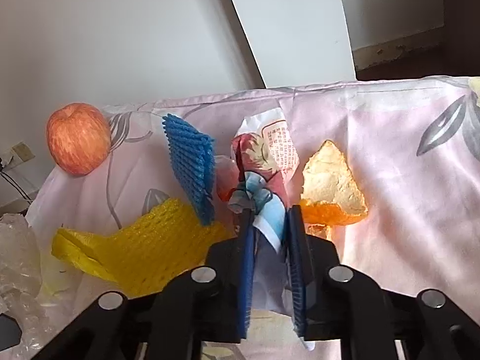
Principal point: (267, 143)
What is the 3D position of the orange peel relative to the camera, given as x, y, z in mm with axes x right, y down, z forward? (43, 33, 198)
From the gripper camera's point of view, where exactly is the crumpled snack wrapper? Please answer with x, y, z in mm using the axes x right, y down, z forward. (-3, 10, 143)
